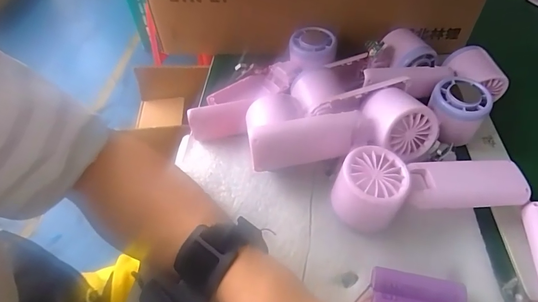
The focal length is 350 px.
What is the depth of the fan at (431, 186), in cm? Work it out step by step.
Opposite edges: (331, 189), (530, 189)
Physical size ≈ 17.0 cm
Size in pixels = 530 - 331 = 199 px
Depth = focal length · physical size / size in pixels = 350 · 17.0 / 199 = 29.9 cm
